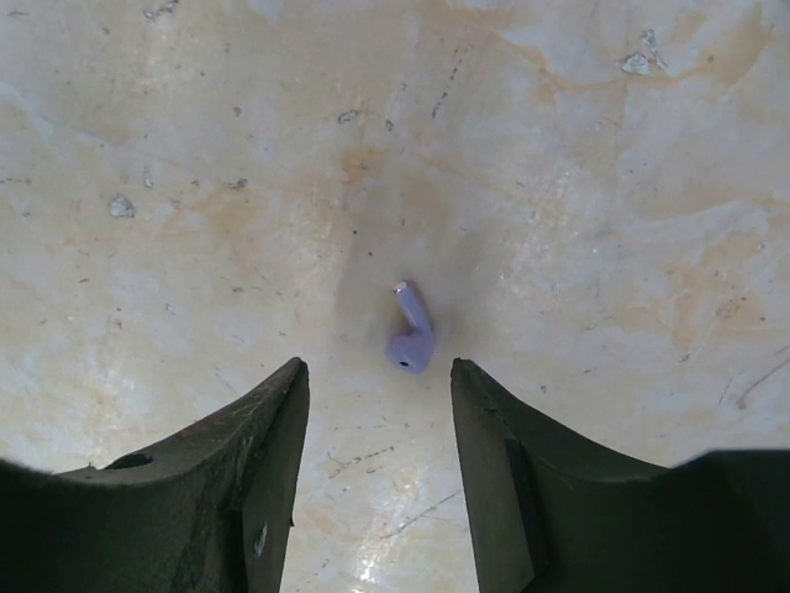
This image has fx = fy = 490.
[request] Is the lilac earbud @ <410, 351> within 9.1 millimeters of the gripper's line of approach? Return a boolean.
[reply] False
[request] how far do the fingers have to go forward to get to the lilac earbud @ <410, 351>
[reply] The gripper's remaining advance to be level with the lilac earbud @ <410, 351> is 19 millimeters.
